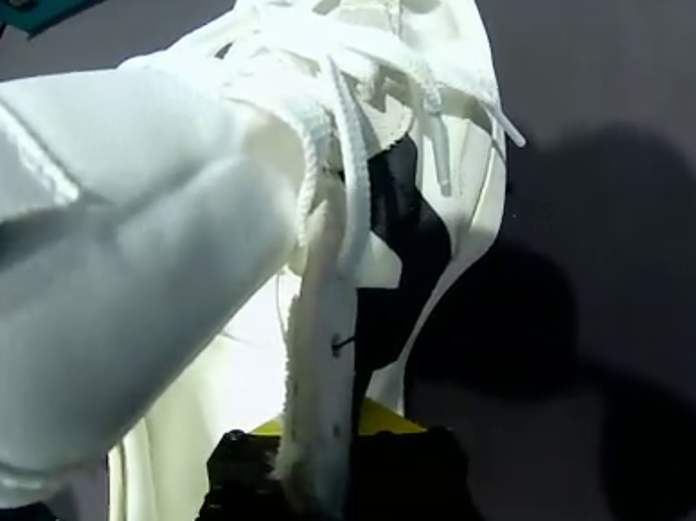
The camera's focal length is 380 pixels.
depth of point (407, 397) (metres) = 0.168
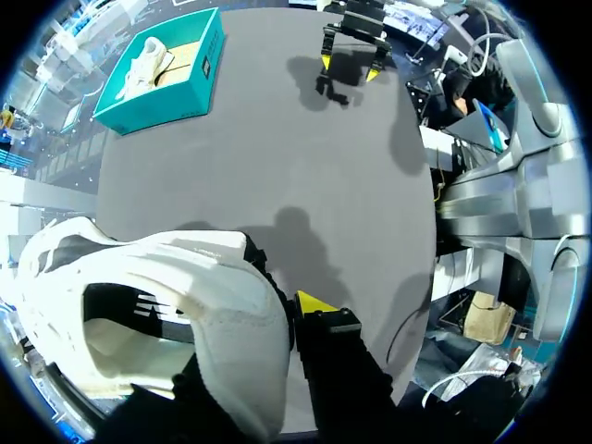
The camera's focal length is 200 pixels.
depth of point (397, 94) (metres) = 0.455
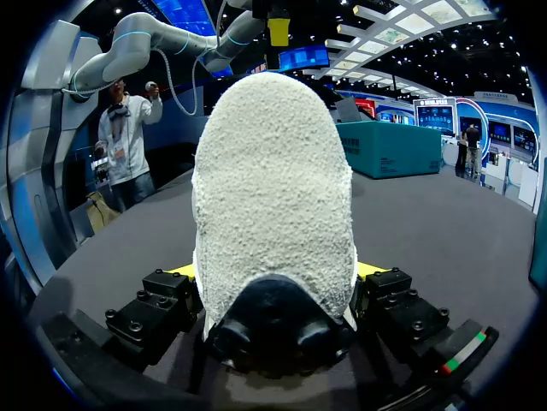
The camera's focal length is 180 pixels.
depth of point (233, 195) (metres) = 0.064
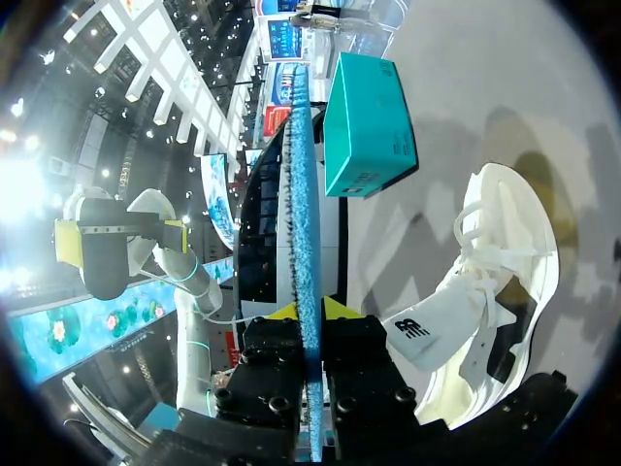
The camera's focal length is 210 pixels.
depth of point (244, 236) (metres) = 2.663
